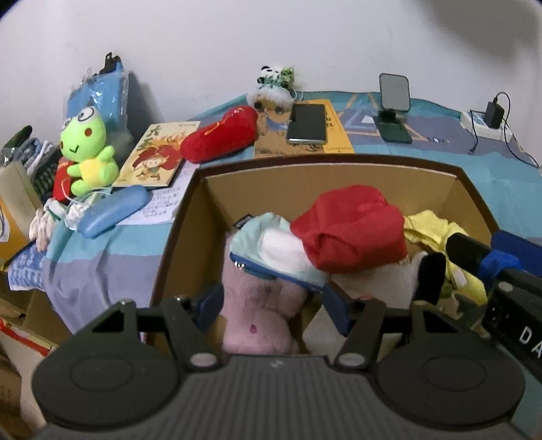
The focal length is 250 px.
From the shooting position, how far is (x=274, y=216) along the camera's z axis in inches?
10.87

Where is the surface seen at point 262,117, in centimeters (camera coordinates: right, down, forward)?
(-3.7, -24.0, 52.7)

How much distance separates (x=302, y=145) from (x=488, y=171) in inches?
15.87

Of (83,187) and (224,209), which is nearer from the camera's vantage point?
(224,209)

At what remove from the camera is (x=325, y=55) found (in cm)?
47.9

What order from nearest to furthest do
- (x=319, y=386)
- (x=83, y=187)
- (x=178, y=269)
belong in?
(x=319, y=386)
(x=178, y=269)
(x=83, y=187)

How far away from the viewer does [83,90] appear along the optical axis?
17.49 inches

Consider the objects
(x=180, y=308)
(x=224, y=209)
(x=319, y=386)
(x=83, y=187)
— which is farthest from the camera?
(x=83, y=187)

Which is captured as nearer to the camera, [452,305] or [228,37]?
[452,305]

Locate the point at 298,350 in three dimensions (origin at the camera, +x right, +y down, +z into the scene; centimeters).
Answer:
(1.9, 12.0, 22.2)

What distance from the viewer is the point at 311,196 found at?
0.296m

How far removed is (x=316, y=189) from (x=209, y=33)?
46.7 centimetres

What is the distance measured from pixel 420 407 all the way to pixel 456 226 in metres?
0.266

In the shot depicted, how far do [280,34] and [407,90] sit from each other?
30.3 centimetres

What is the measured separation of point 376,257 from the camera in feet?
0.658

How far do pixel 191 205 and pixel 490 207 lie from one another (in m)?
0.474

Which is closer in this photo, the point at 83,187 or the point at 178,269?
the point at 178,269

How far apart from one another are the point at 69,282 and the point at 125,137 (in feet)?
1.148

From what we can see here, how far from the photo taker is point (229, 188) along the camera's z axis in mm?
281

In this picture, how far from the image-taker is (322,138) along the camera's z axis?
1.467ft

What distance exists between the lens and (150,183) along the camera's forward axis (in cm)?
42.2

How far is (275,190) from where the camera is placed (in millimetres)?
289

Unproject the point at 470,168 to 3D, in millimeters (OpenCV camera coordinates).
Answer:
(390, -116, 398)
